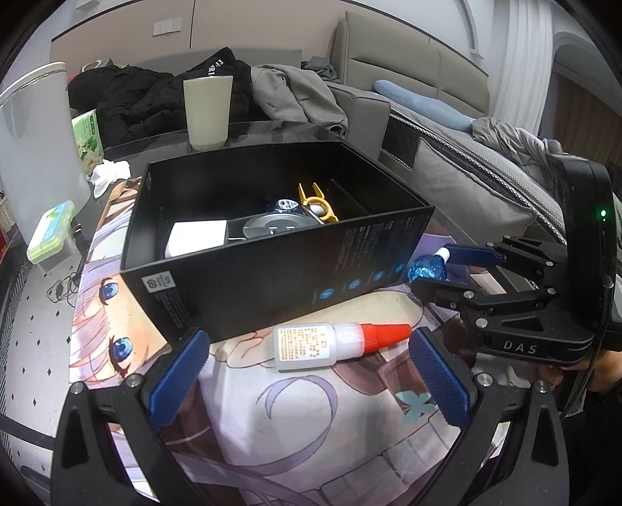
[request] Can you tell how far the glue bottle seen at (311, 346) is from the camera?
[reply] 122 millimeters
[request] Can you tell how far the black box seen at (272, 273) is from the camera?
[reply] 110 millimeters
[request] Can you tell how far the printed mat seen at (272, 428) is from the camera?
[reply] 101 millimeters
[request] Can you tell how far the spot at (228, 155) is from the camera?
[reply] 169 millimeters
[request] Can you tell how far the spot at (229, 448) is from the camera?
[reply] 89 millimeters
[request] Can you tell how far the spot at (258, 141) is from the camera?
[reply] 398 millimeters
